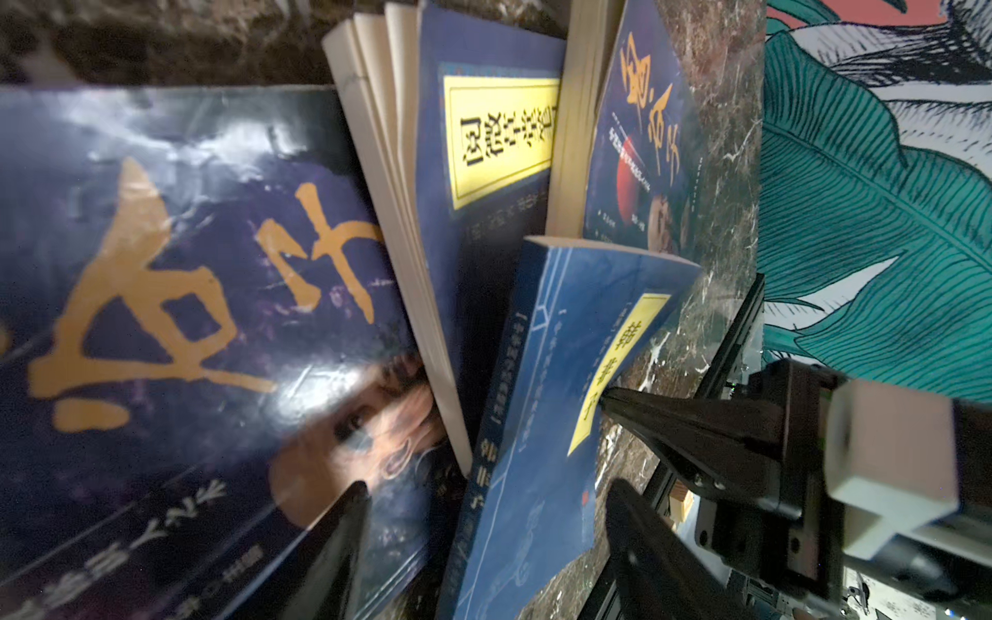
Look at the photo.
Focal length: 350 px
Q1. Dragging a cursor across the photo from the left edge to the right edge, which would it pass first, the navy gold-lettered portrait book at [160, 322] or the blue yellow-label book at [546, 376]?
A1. the navy gold-lettered portrait book

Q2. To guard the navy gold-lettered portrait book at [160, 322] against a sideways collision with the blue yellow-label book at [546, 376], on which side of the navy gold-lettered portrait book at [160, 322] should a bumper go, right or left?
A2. right

